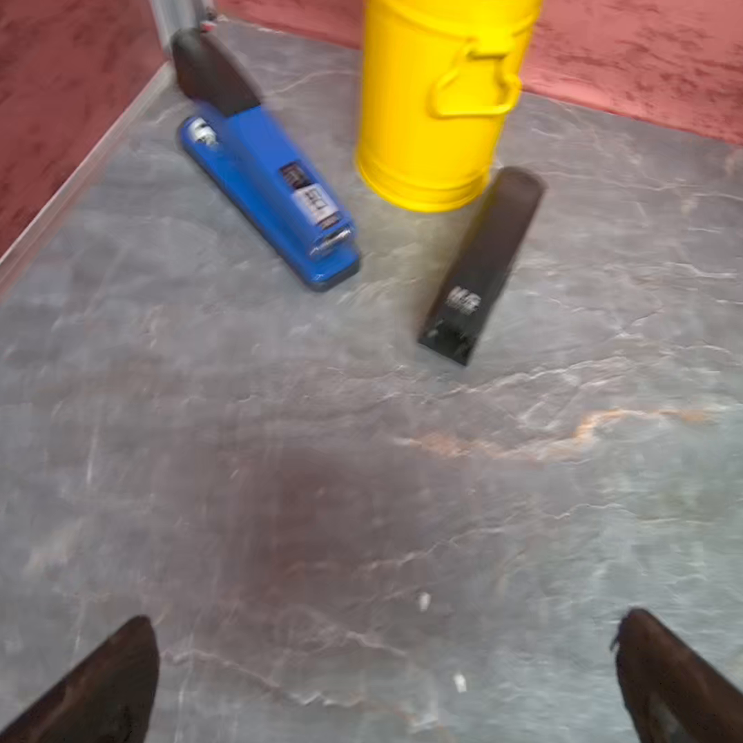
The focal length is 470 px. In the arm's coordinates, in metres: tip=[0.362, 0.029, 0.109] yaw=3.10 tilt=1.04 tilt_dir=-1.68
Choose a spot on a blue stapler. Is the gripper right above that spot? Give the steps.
Blue stapler: at (239, 144)
Where the gripper would land: (358, 661)
Error right in the picture ≈ -0.073 m
Error up in the picture ≈ 0.218 m
Picture right, in the arm's axes = (cos(yaw), sin(yaw)) = (cos(3.10), sin(3.10)) = (-0.999, 0.042)
Picture up, in the arm's axes = (-sin(yaw), cos(yaw)) = (-0.042, -0.999)
Move = error right × picture right + error up × picture up = -0.073 × (-0.999, 0.042) + 0.218 × (-0.042, -0.999) = (0.064, -0.221) m
Target = tip + move = (0.362, 0.029) + (0.064, -0.221) = (0.426, -0.192) m
Distance to move = √(0.064² + (-0.221)²) = 0.230 m
Lined up (within 0.02 m)? 0.230 ≥ 0.02, so no
